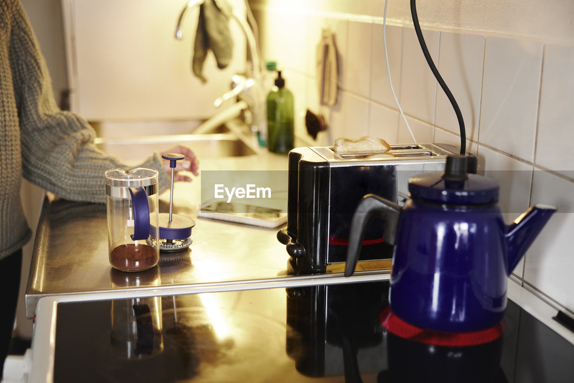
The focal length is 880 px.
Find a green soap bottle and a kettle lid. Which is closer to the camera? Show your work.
Green soap bottle: at (280, 118), depth ~ 217.9 cm
Kettle lid: at (454, 186), depth ~ 109.2 cm
Comparison: 109.2 < 217.9
Closer to the camera: kettle lid
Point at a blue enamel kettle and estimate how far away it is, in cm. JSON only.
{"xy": [448, 249], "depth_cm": 109.4}
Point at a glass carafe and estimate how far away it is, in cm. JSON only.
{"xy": [132, 218], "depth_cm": 138.4}
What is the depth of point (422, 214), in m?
1.107
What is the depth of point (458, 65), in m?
1.411
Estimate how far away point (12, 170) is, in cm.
163.4
